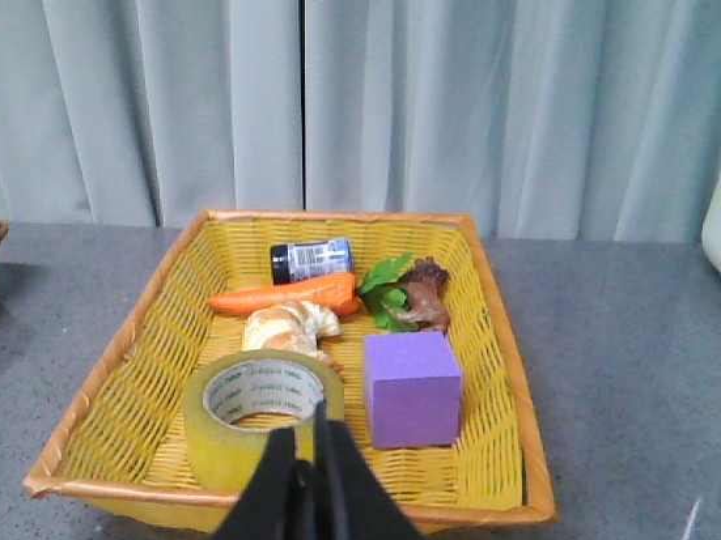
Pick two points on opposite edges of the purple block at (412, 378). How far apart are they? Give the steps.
Physical size ≈ 8.2 cm
Edges: (410, 333), (415, 446)
Size in pixels = sqrt((415 - 410)^2 + (446 - 333)^2) = 113 px
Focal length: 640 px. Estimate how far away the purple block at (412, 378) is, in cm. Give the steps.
Distance from the camera = focal length * physical size / size in pixels = 640 * 8.2 / 113 = 46.4 cm
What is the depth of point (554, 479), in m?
0.445
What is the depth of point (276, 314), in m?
0.535
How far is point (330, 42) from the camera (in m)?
0.708
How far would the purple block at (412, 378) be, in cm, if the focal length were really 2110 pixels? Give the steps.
Distance from the camera = focal length * physical size / size in pixels = 2110 * 8.2 / 113 = 153.1 cm
